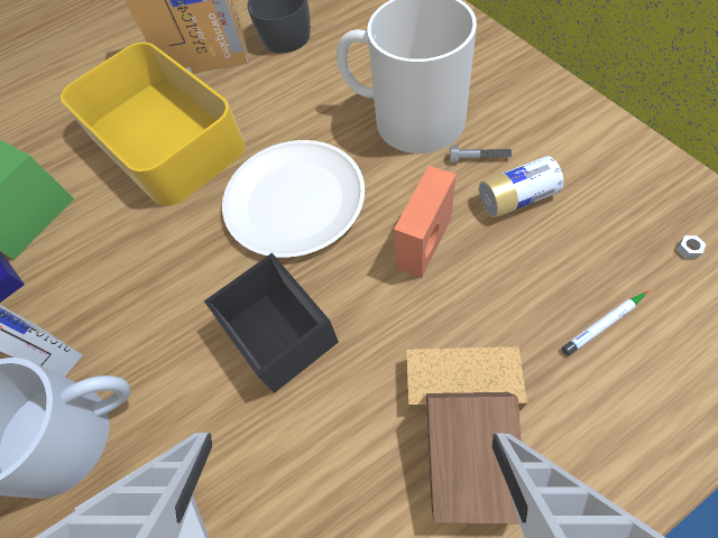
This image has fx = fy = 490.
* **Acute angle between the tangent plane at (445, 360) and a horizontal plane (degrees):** 0°
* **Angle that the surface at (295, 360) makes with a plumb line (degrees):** 0°
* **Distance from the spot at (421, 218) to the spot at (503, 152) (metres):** 0.137 m
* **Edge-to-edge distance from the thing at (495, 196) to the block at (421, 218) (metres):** 0.029 m
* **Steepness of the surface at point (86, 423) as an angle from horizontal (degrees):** 89°
